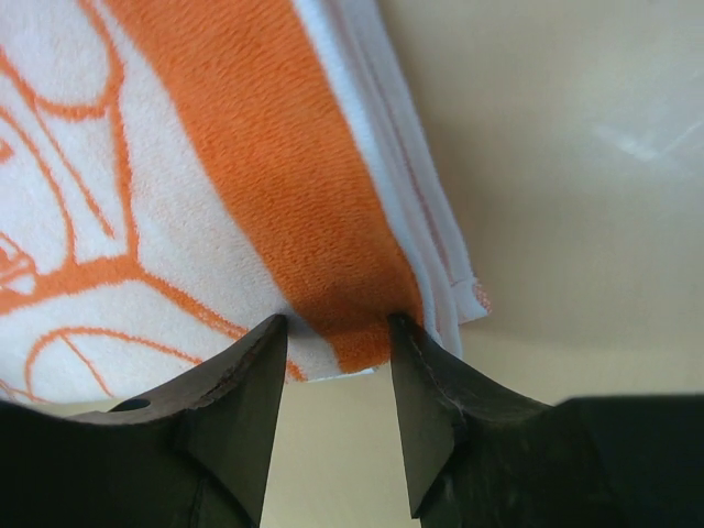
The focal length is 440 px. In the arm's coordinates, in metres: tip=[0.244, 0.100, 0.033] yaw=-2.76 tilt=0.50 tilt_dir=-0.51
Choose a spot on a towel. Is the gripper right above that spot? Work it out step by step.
Towel: at (276, 187)
Spot straight below the gripper: (341, 319)
Error right in the picture ≈ -0.018 m
Error up in the picture ≈ 0.047 m
Picture right, in the arm's axes = (cos(yaw), sin(yaw)) = (cos(-2.76), sin(-2.76)) = (-0.928, -0.372)
Picture up, in the arm's axes = (-sin(yaw), cos(yaw)) = (0.372, -0.928)
Move = error right * picture right + error up * picture up = -0.018 * (-0.928, -0.372) + 0.047 * (0.372, -0.928) = (0.034, -0.037) m
New position = tip + move = (0.244, 0.100) + (0.034, -0.037) = (0.278, 0.063) m
Length of the move = sqrt(0.034^2 + (-0.037)^2) = 0.050 m
Lined up (within 0.02 m)? 0.050 >= 0.02, so no
